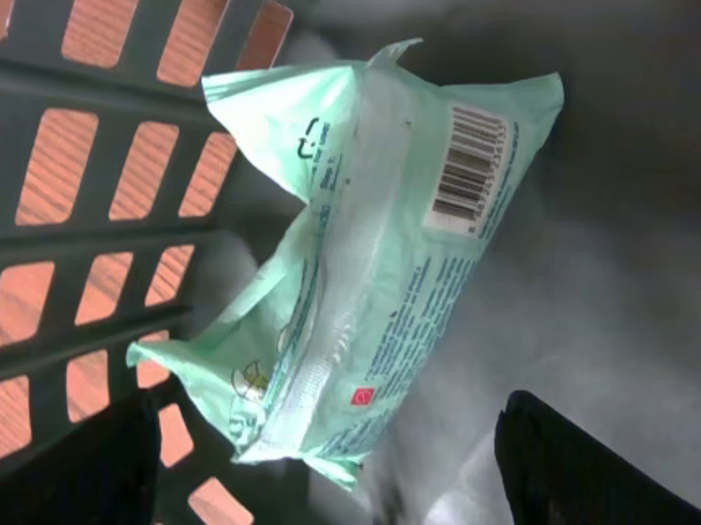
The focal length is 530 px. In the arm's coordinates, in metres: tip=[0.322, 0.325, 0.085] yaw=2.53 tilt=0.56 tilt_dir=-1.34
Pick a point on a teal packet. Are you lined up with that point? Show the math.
Teal packet: at (402, 153)
Going straight down, the gripper lands at: (369, 373)
Gap right in the picture ≈ 0.006 m
Gap up in the picture ≈ 0.048 m
Picture right, in the arm's axes = (cos(yaw), sin(yaw)) = (cos(2.53), sin(2.53)) = (-0.819, 0.574)
Picture up, in the arm's axes = (-sin(yaw), cos(yaw)) = (-0.574, -0.819)
Move = gap right × picture right + gap up × picture up = 0.006 × (-0.819, 0.574) + 0.048 × (-0.574, -0.819) = (-0.032, -0.036) m
New position = tip + move = (0.322, 0.325) + (-0.032, -0.036) = (0.290, 0.289) m
Length of the move = √((-0.032)² + (-0.036)²) = 0.048 m
Lined up (within 0.02 m)? 0.048 ≥ 0.02, so no
